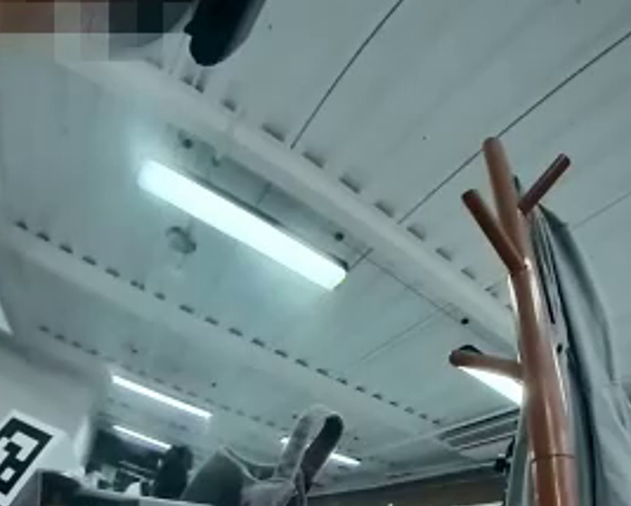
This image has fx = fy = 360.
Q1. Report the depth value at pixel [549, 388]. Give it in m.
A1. roughly 0.22 m

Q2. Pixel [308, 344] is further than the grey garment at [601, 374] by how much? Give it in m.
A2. roughly 2.94 m

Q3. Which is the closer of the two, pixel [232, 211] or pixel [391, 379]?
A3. pixel [232, 211]

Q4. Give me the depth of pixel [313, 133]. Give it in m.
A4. roughly 1.88 m

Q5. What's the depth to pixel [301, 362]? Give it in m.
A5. roughly 3.47 m

